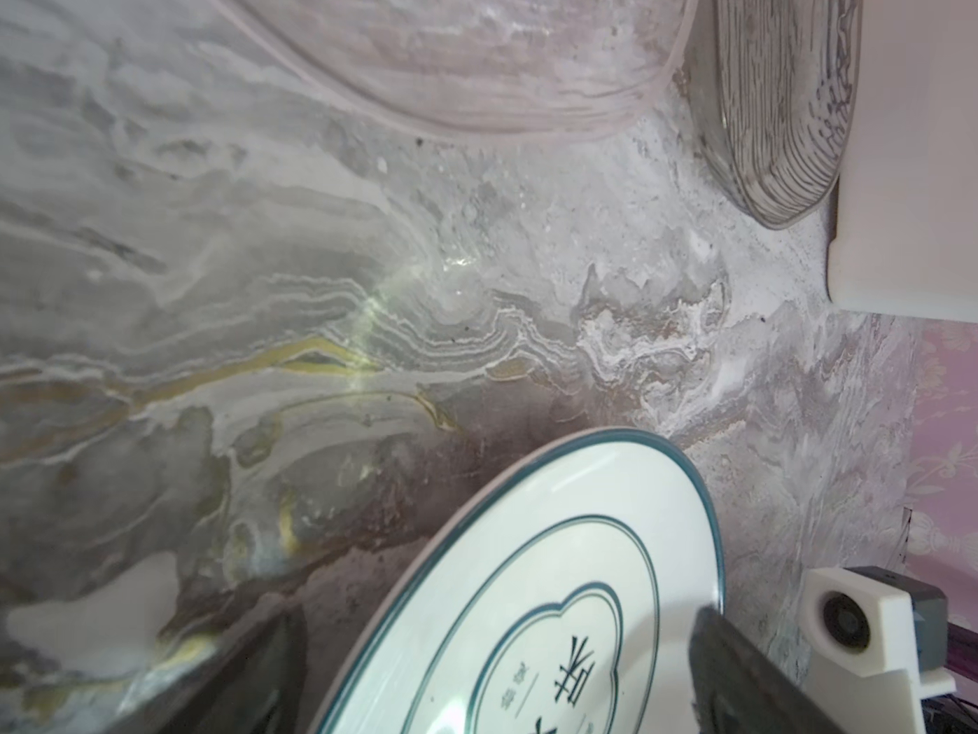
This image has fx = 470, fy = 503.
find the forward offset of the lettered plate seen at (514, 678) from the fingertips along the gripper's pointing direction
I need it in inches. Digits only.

0.4

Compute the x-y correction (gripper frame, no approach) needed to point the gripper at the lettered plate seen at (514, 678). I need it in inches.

right: 0.2, then down: 1.2

